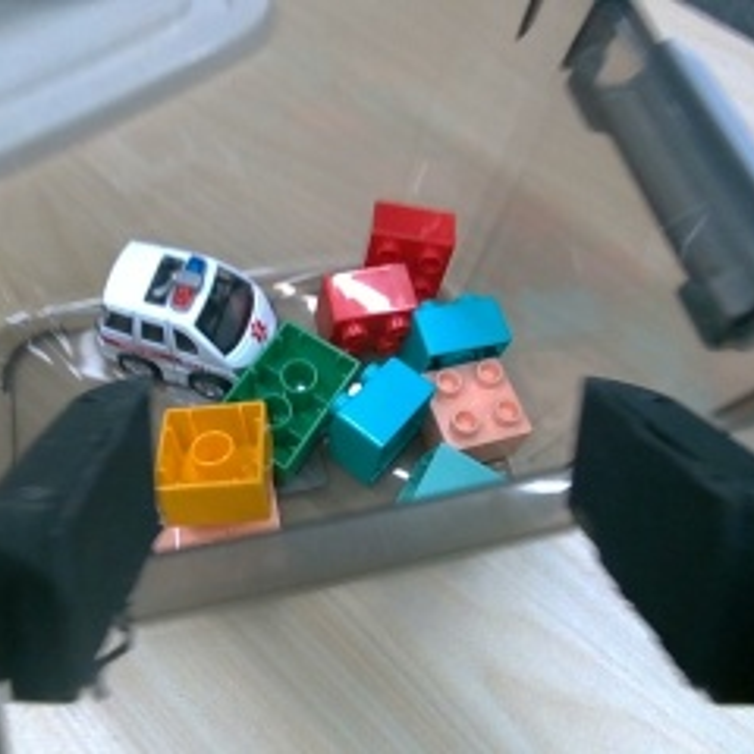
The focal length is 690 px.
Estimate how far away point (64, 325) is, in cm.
27.2
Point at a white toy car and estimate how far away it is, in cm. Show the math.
Location: (183, 315)
Endpoints: (105, 294), (266, 346)
Size in pixels = √((266 − 105)² + (346 − 294)²) = 169 px
Actual size ≈ 5.9 cm
Distance = focal length × actual size / size in pixels = 690 × 5.9 / 169 = 24.1 cm
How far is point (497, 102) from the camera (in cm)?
34.2
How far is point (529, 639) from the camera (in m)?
0.229
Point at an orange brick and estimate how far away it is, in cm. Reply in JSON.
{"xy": [215, 460], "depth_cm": 20.6}
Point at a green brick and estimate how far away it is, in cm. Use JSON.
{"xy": [300, 384], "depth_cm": 24.3}
